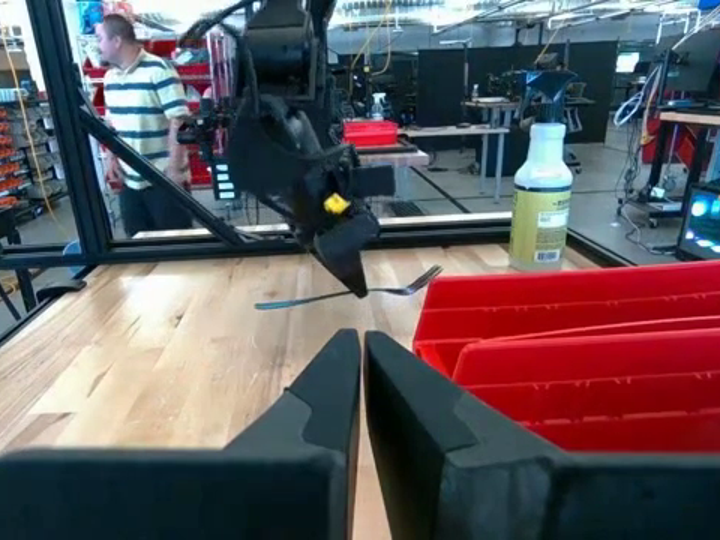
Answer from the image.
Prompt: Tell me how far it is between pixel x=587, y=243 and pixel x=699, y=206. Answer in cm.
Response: 329.2

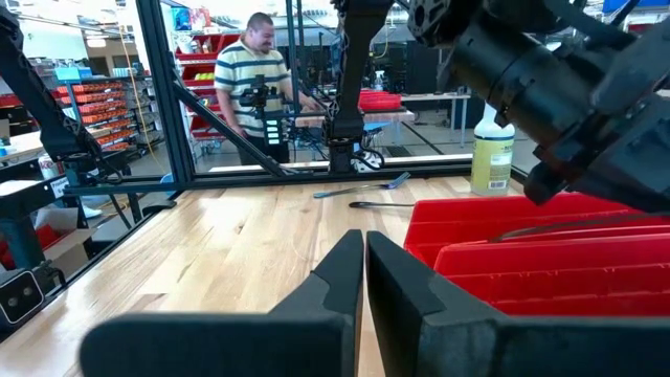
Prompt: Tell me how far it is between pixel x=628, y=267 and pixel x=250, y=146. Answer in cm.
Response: 64.8

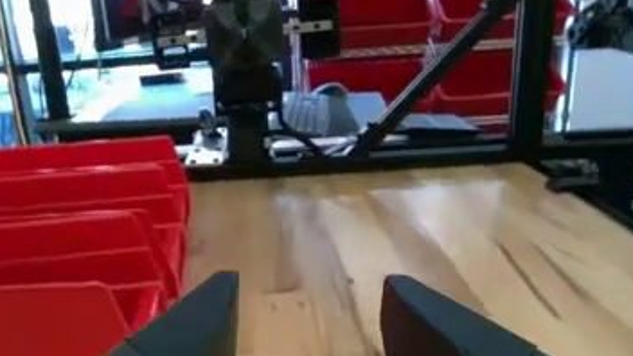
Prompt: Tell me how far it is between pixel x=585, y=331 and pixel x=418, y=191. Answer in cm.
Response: 29.5

